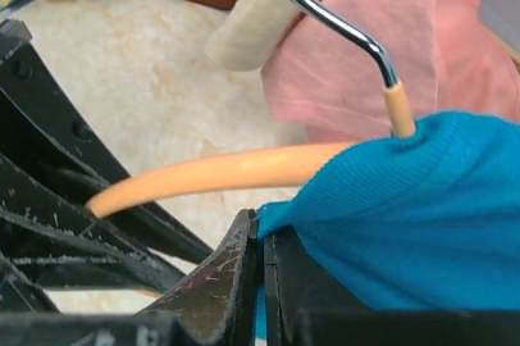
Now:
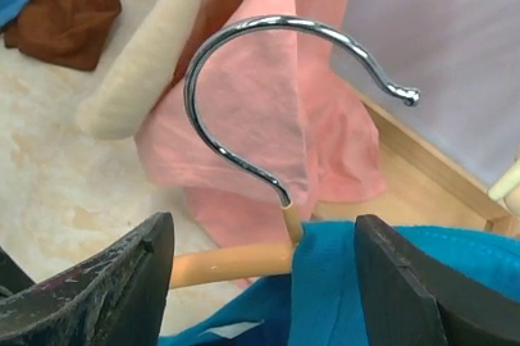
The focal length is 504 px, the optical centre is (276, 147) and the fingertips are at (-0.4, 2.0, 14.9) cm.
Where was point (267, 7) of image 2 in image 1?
out of view
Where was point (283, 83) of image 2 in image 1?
[418, 15]
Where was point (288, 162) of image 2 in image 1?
[417, 106]
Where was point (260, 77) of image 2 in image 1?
[393, 8]
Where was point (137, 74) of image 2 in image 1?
[266, 2]
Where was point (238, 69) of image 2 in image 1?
out of view
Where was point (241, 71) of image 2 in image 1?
[373, 0]
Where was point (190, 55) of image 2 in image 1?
out of view
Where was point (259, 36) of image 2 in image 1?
out of view
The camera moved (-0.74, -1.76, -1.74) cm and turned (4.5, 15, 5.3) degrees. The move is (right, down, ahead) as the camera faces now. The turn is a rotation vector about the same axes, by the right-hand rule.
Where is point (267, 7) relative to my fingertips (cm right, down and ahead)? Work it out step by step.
Match in image 1: out of view, so can't triangulate
Estimated depth ≈ 32.1 cm
Right of the camera = (x − centre x) × depth ÷ focal length = (267 − 276) × 32.1 ÷ 504 = -0.6 cm
Down from the camera = (y − centre y) × depth ÷ focal length = (7 − 147) × 32.1 ÷ 504 = -8.9 cm
Offset = (right, down, depth) − fingertips = (-0.6, -8.9, 32.1) − (-0.4, 2.0, 14.9) = (-0.2, -10.9, 17.2) cm
If I closed now, would that point be between the fingertips? no
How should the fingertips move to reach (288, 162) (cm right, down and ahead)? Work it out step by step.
Match in image 1: (417, 106)
Lens distortion: small
Without the rotation = (417, 106) rotated by (-4.5, -15, -5.3) degrees = (279, 140)
Parallax in y = 140 − 162 = -22 px
Pixels from centre = 140 − 147 = -7 px
Depth = (focal length × move down − pixels from centre × move ahead) ÷ parallax = (504 × (-1.76) − (-7) × (-1.74)) ÷ (-22) = (-887.04 − 12.18) ÷ (-22) = -899.22 ÷ (-22) = 40.9 cm
Right of the camera = (x − centre x) × depth ÷ focal length = (288 − 276) × 40.9 ÷ 504 = 1.0 cm
Down from the camera = (y − centre y) × depth ÷ focal length = (162 − 147) × 40.9 ÷ 504 = 1.2 cm
Offset = (right, down, depth) − fingertips = (1.0, 1.2, 40.9) − (-0.4, 2.0, 14.9) = (1.4, -0.8, 26.0) cm
If I closed now, would that point be between the fingertips? no
